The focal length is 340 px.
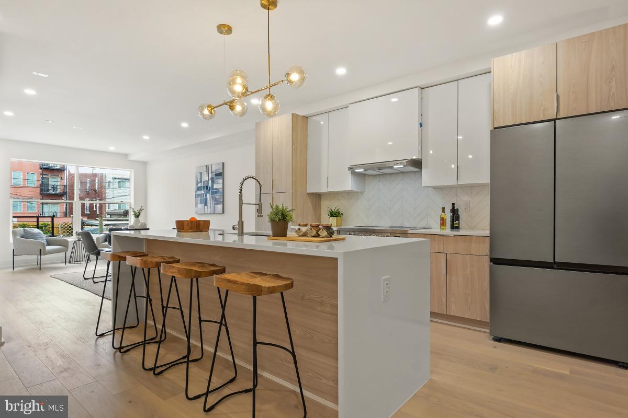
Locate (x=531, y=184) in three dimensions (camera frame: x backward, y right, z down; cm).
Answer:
(-276, 178, -20)

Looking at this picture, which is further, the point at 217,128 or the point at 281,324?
the point at 217,128

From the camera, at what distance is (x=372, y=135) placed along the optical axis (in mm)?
4117

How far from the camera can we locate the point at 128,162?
29.5 ft

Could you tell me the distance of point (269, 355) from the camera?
225 centimetres

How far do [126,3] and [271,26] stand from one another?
1.11 m

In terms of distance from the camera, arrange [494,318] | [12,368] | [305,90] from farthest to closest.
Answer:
1. [305,90]
2. [494,318]
3. [12,368]

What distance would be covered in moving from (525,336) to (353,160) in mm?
2572

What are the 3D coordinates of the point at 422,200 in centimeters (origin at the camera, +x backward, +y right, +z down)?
(-408, 132, -10)

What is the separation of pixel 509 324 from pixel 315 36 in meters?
3.04

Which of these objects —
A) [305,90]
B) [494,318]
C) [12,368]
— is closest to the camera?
[12,368]

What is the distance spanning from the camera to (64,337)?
2.96 meters

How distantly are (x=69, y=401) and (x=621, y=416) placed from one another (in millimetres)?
3070

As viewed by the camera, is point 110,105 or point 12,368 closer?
point 12,368

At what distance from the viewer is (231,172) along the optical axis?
6969mm

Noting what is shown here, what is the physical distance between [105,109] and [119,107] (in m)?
0.30

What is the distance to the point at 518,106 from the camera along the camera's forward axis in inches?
113

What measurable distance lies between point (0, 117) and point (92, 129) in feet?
4.18

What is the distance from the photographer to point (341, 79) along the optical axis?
13.1ft

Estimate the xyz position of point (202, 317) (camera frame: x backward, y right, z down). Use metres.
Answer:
(-2.81, -0.93, 0.91)

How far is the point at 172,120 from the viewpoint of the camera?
5770mm

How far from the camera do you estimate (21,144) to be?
7.21 metres

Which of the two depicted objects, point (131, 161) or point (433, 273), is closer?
point (433, 273)
